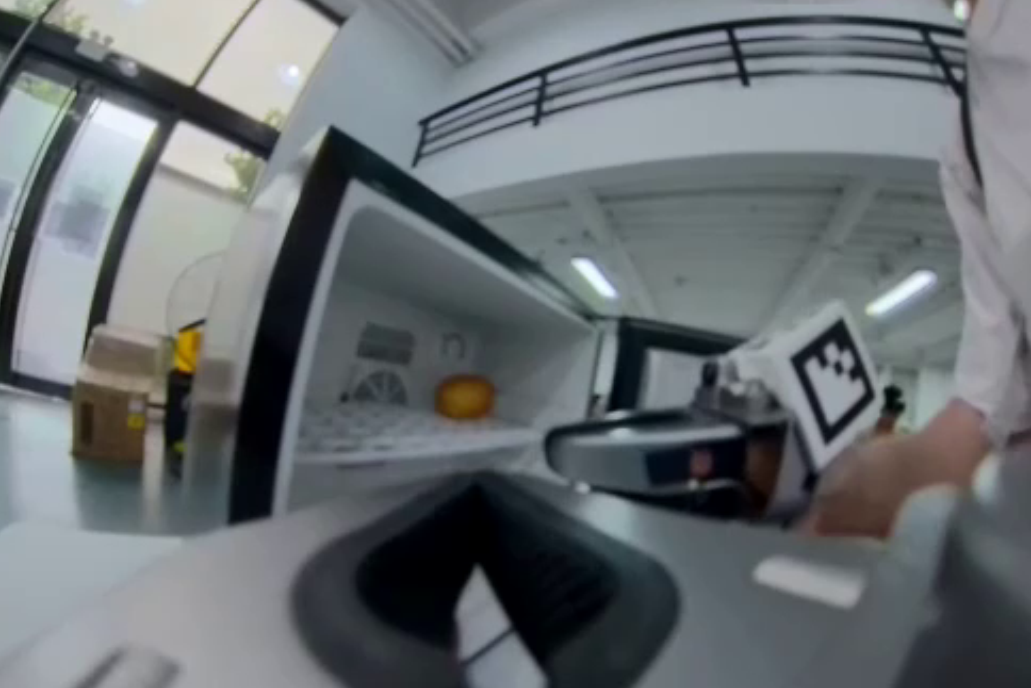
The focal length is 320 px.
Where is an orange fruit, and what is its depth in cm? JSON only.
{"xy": [463, 395], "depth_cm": 40.2}
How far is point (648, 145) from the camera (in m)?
1.580
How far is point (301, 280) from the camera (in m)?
0.139
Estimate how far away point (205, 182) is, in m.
2.198
